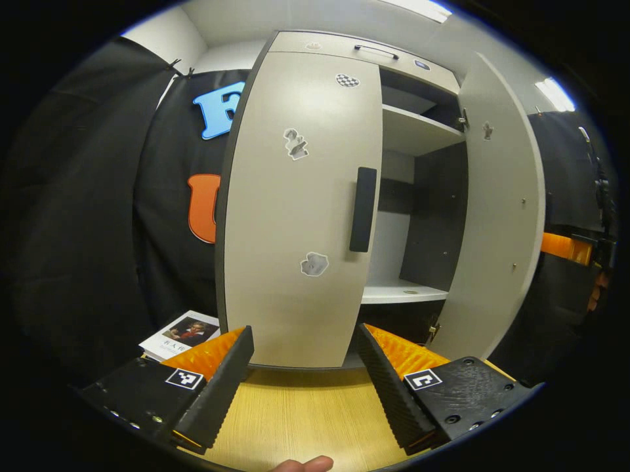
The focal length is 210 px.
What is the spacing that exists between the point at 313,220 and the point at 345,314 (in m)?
0.19

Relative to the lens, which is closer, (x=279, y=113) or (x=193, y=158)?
(x=279, y=113)

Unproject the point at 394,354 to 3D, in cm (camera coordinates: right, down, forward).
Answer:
(4.6, 7.7, 9.6)

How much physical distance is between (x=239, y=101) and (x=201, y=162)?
1.471 feet

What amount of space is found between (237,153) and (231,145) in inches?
0.75

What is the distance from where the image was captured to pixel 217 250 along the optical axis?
29.5 cm

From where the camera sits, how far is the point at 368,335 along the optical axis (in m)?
0.12

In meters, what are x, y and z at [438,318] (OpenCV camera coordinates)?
(0.299, 0.224, 0.407)

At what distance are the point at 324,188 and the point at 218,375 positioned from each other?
0.28m

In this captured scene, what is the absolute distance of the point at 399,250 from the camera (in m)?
0.61

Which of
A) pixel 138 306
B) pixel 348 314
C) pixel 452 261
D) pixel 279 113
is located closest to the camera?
pixel 279 113

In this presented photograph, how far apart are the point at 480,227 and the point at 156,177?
940mm

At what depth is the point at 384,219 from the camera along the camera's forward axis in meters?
0.59

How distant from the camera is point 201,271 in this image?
2.122 feet

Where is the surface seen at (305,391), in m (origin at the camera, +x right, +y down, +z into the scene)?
(-0.022, 0.433, 0.381)

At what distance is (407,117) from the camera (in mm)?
312

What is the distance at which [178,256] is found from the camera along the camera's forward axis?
0.62 metres

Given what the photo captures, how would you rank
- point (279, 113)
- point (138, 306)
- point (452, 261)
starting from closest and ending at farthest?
point (279, 113)
point (452, 261)
point (138, 306)

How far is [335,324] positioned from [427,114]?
629mm

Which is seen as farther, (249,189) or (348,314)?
(348,314)

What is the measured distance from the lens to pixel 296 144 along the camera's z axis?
0.28 meters

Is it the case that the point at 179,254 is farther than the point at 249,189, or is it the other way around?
the point at 179,254

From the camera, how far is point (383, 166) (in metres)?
0.56
